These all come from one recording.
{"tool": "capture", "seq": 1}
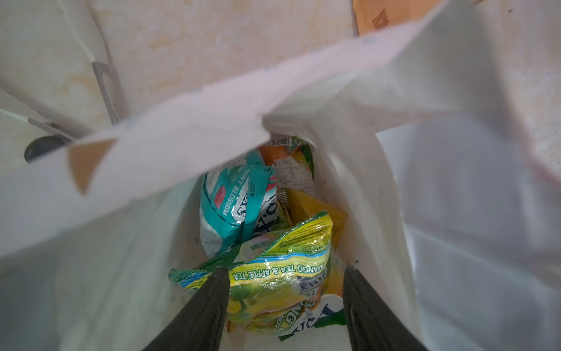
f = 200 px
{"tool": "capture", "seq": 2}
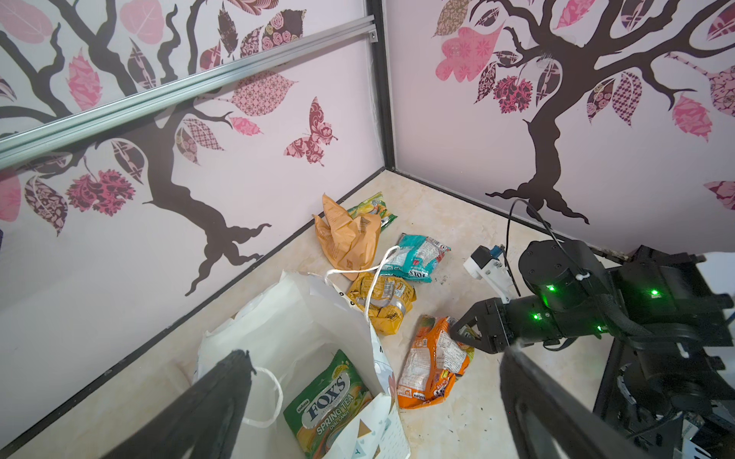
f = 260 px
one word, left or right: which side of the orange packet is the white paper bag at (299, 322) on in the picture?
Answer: left
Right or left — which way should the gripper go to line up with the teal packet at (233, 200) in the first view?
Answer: left
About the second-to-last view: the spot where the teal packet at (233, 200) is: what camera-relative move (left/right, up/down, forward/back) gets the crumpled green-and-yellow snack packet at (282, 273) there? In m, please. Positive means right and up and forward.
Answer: -0.039, 0.048, 0.013
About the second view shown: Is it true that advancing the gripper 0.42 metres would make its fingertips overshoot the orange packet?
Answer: Yes.
